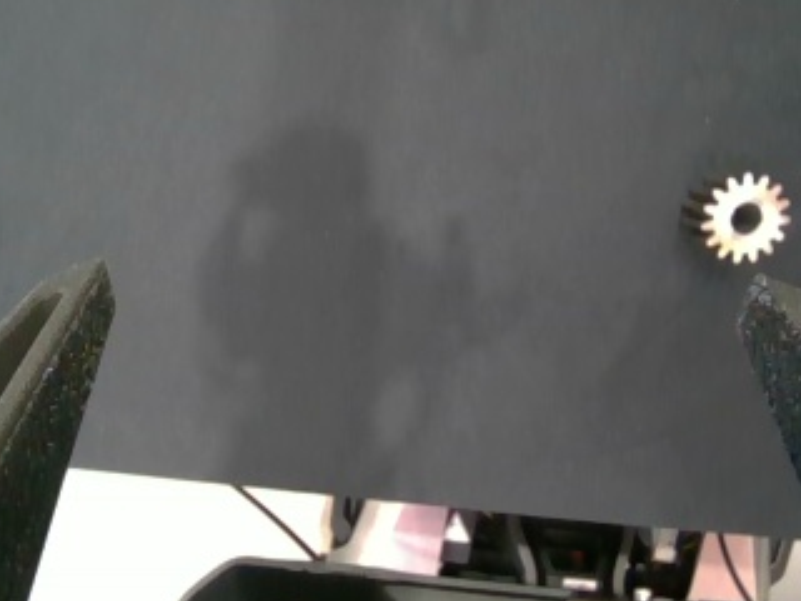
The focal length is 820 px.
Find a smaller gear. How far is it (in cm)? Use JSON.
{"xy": [737, 211], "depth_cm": 39.0}
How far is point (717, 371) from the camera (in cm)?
42.4
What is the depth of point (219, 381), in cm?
41.6
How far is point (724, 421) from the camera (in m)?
0.431
